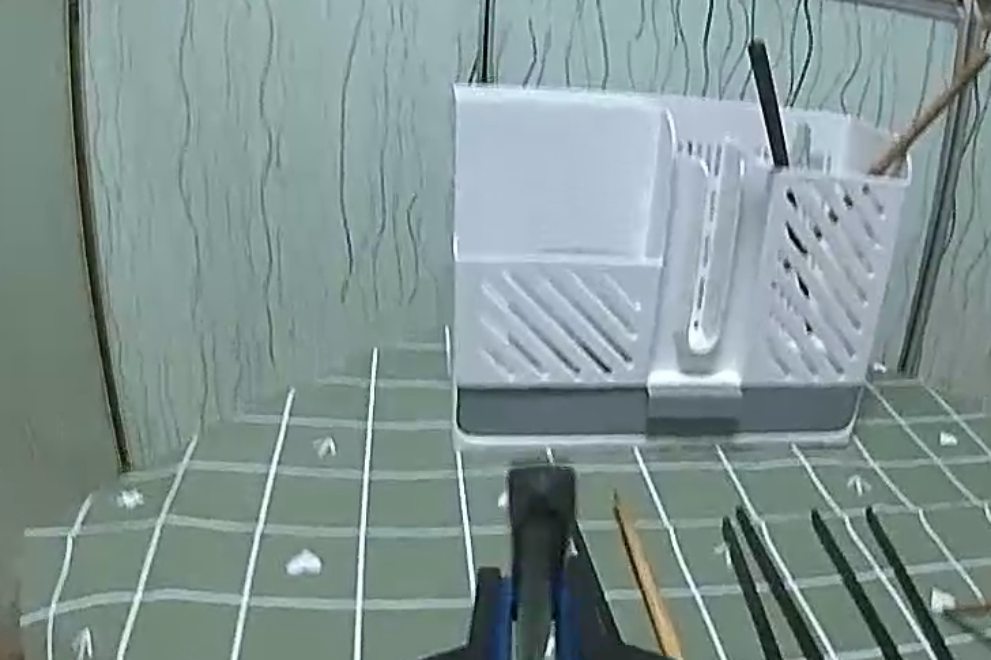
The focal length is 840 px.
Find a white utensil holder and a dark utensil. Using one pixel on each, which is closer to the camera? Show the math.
White utensil holder: pixel (643, 274), depth ≈ 41.3 cm
Dark utensil: pixel (764, 78), depth ≈ 35.3 cm
Comparison: 35.3 < 41.3
Closer to the camera: dark utensil
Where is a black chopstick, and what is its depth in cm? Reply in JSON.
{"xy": [786, 599], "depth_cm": 35.0}
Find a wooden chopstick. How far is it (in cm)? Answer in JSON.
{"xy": [628, 532], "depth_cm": 38.7}
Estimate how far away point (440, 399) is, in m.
0.50
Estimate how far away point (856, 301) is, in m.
0.43
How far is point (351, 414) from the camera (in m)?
0.48
